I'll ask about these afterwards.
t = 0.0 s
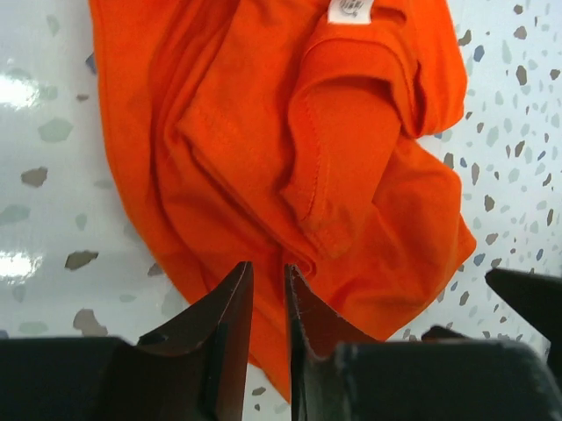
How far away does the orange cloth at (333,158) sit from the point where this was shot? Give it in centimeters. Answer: Approx. 18.5cm.
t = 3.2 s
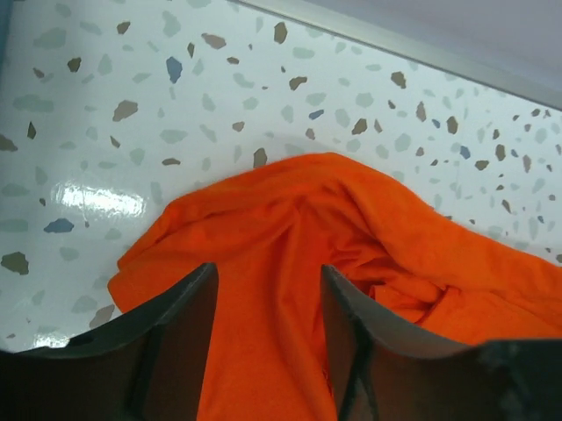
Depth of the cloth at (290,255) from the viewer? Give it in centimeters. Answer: Approx. 27.6cm.
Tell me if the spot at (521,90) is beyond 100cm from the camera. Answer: No.
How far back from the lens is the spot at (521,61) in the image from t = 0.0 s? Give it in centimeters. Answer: Approx. 32.5cm.
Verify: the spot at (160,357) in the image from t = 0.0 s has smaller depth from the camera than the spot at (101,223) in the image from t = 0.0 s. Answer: Yes.
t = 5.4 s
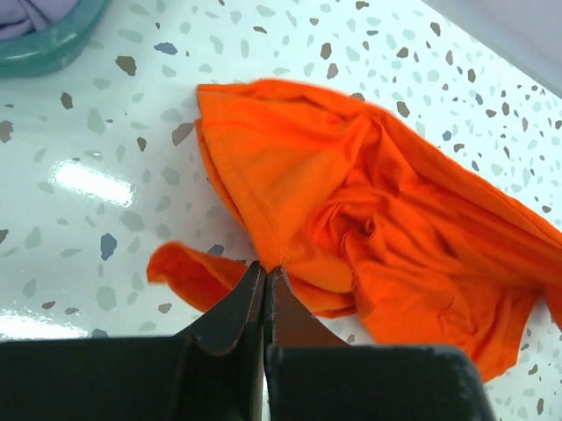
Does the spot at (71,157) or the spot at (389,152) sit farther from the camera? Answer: The spot at (389,152).
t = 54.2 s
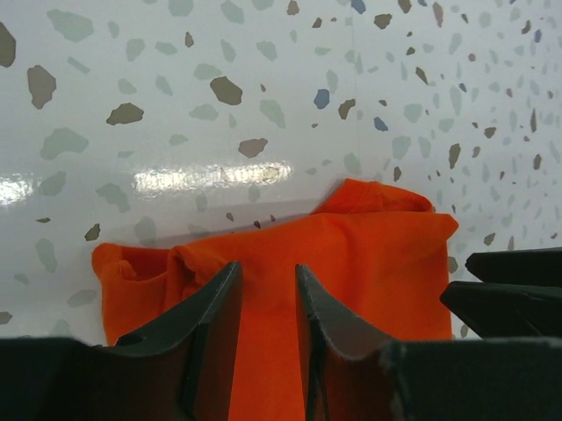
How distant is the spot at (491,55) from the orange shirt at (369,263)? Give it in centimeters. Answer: Approx. 26.2cm.
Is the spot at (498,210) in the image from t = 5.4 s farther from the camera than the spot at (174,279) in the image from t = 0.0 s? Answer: Yes.
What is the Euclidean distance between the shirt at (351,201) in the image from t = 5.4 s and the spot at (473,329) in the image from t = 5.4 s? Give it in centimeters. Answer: Approx. 21.9cm.
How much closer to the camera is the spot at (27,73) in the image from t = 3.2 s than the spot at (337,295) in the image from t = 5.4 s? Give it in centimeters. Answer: 7.6cm.
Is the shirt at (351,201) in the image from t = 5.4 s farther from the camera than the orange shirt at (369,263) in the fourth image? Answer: Yes.
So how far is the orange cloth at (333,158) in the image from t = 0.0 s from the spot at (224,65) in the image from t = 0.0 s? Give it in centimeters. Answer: Approx. 7.2cm.
